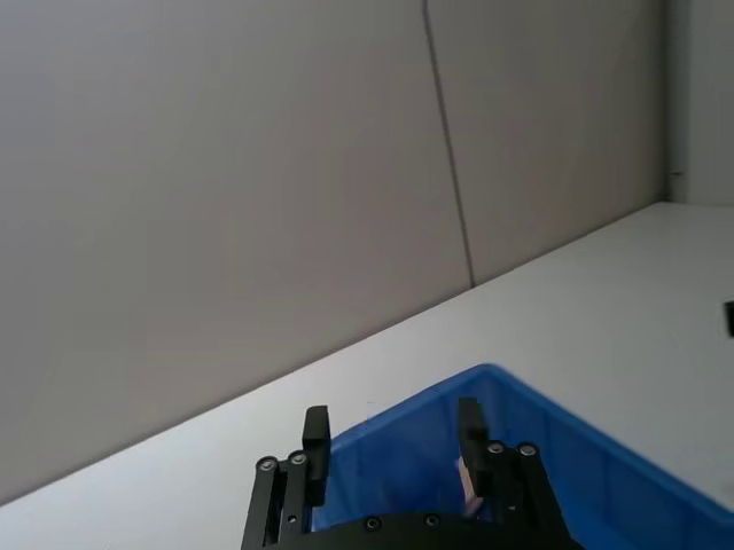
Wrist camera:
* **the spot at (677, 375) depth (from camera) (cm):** 40.1
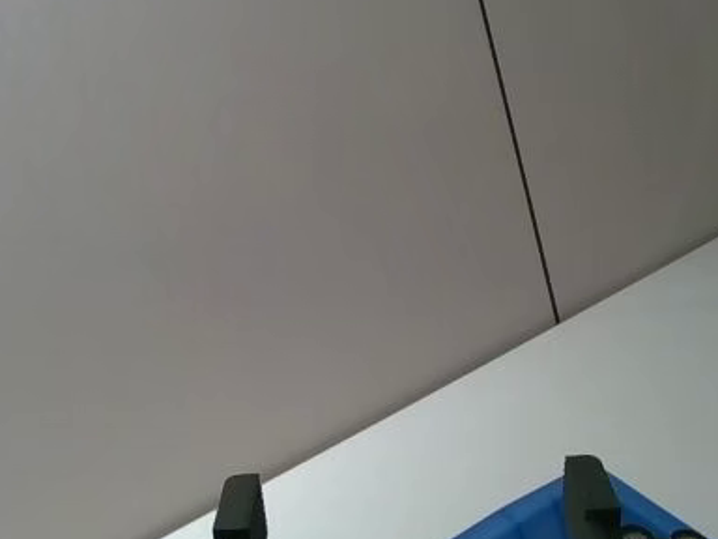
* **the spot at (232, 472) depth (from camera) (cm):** 54.9
